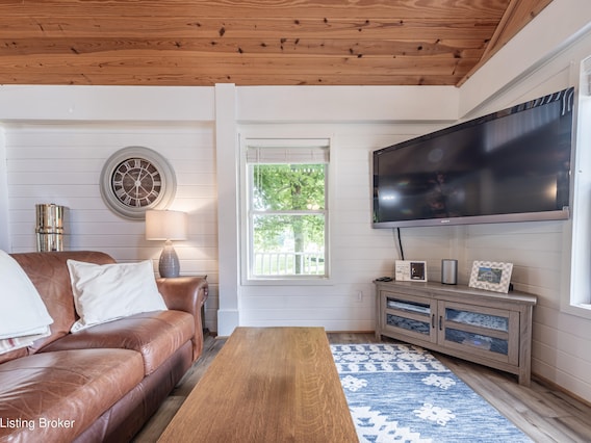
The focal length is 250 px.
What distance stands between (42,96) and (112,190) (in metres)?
1.11

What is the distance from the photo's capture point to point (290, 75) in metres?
2.46

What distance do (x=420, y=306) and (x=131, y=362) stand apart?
216 cm

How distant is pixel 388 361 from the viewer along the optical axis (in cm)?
205

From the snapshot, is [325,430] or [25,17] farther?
[25,17]

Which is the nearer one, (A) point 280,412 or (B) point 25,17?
(A) point 280,412

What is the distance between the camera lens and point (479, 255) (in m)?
2.39

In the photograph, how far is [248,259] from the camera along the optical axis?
8.93 feet

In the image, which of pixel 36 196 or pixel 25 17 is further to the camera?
pixel 36 196

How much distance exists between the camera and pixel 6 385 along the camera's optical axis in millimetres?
949

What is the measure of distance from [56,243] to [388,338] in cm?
344

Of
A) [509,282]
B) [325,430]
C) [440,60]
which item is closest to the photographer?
[325,430]

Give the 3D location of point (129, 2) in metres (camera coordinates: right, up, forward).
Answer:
(-1.34, 1.77, 1.97)

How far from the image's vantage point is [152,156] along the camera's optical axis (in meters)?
2.62

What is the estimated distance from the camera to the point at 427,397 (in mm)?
1614

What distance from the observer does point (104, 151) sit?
263cm

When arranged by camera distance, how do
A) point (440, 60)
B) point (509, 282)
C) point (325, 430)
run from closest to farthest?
point (325, 430)
point (509, 282)
point (440, 60)

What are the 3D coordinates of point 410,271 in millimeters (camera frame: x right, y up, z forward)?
(1131, -496, 2449)

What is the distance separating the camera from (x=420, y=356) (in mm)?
2132

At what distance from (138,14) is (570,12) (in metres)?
3.07

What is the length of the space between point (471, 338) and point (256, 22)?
3.11 m

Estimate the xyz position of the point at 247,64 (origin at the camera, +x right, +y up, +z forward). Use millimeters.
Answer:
(-465, 1505, 2365)

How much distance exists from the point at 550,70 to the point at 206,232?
3.16m
